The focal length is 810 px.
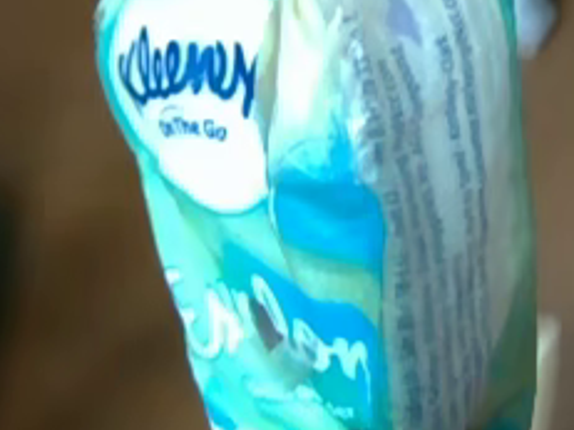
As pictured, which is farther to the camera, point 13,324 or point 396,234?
point 13,324

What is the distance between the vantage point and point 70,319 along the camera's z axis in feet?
2.122

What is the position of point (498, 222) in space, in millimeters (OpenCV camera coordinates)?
(25, 1, 93)

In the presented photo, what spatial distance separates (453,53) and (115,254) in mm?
560

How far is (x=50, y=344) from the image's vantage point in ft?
2.129

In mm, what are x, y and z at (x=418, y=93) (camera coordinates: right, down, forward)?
(14, -13, 82)

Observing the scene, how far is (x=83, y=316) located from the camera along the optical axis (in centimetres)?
63.9

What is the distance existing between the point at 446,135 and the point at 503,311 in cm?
2.5

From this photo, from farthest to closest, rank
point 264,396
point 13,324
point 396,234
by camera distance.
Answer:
point 13,324, point 264,396, point 396,234

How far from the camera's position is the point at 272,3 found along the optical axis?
8.3 centimetres

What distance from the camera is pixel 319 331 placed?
0.093 metres

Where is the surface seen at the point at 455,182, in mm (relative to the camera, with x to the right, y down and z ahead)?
(19, -4, 87)

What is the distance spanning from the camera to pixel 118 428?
59.5 cm

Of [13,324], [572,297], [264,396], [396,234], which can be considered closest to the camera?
[396,234]

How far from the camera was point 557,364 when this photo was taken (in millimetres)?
385

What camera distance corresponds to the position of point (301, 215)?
0.087 metres

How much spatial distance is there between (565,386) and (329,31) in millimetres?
345

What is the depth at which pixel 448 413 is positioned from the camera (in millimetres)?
89

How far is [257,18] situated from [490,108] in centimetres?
2.8

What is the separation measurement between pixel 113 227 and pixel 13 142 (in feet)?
0.537

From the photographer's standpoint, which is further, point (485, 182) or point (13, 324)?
point (13, 324)

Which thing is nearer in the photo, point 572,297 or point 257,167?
point 257,167

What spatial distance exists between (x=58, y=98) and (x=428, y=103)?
66.0 cm
